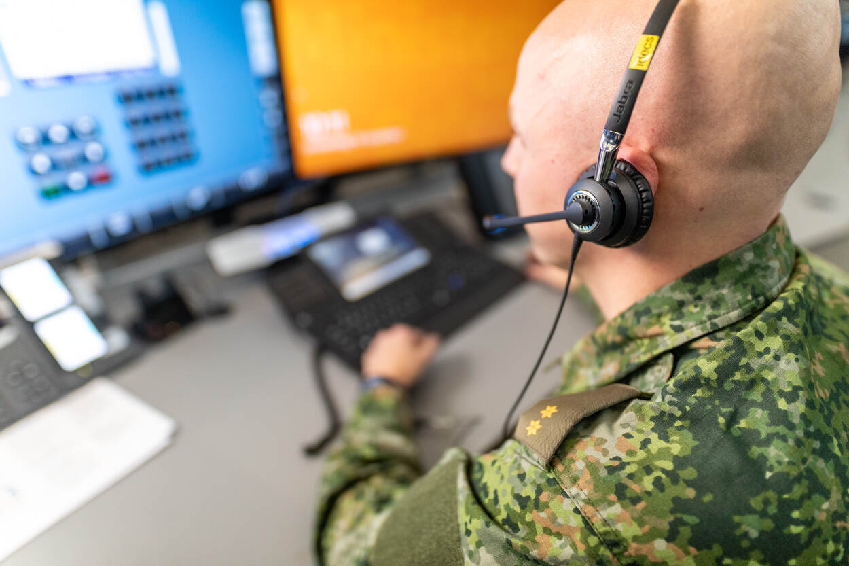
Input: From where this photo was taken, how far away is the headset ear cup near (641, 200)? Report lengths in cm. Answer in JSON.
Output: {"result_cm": 43.6}
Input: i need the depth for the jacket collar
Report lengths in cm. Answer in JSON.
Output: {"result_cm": 48.9}
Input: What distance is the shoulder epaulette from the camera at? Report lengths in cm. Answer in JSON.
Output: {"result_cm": 46.0}
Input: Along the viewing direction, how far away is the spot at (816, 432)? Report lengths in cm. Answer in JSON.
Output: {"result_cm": 42.1}
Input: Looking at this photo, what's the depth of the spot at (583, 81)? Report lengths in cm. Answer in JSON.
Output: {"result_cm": 46.0}
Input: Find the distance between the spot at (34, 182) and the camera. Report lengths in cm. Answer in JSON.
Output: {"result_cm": 65.0}
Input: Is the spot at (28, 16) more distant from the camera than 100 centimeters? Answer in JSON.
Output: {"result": false}
